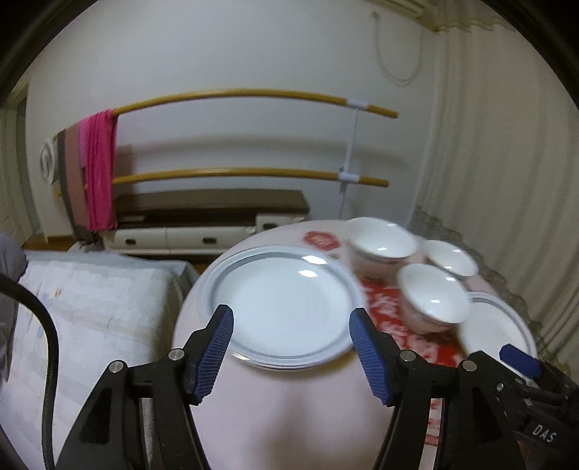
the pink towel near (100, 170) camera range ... 3 feet.
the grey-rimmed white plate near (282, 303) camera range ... 1 foot.
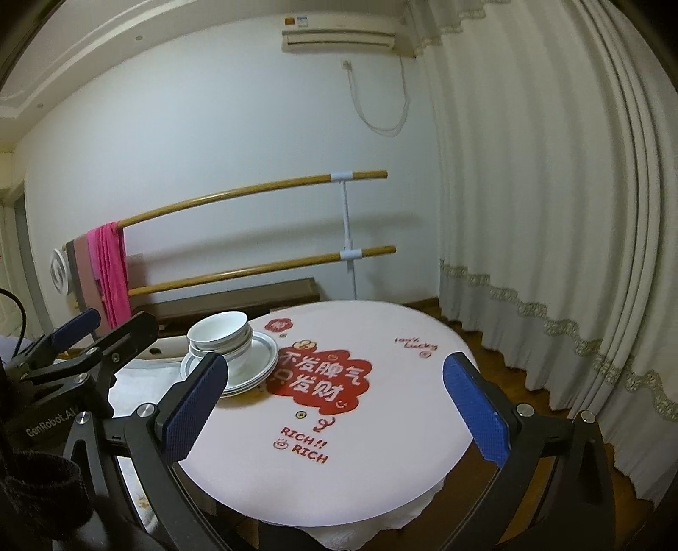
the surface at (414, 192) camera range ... 6 feet.
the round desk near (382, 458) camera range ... 1 foot.
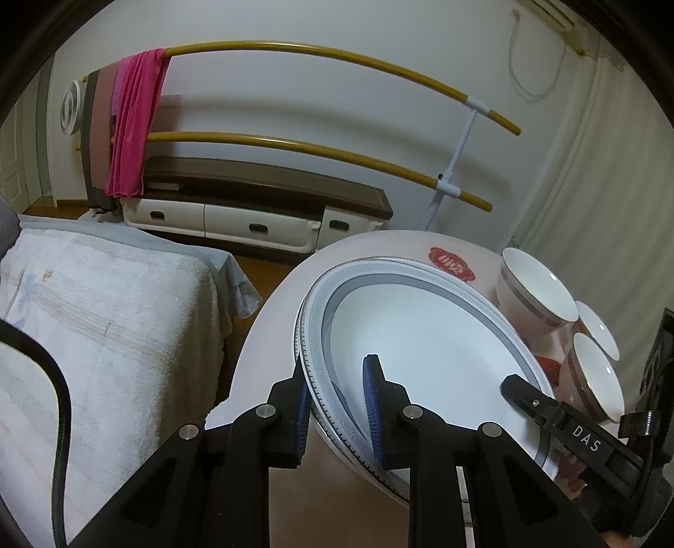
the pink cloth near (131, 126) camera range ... 3 feet.
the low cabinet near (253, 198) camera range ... 4 feet.
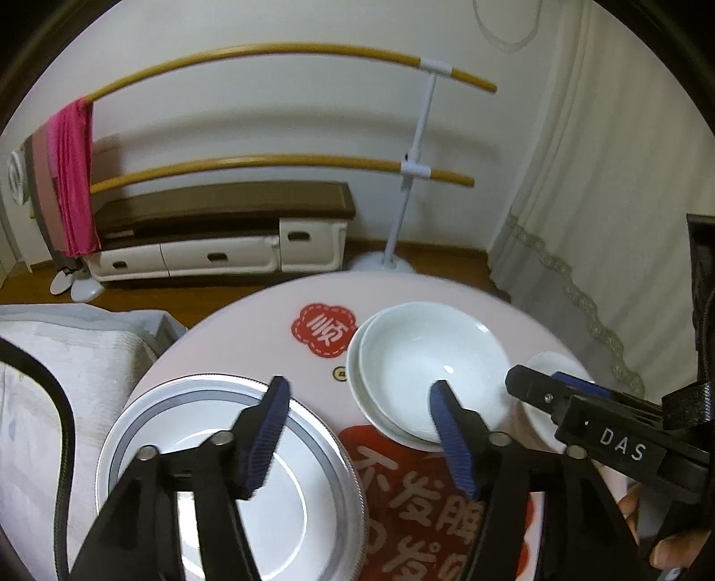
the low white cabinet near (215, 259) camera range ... 4 feet.
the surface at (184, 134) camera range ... 3 feet.
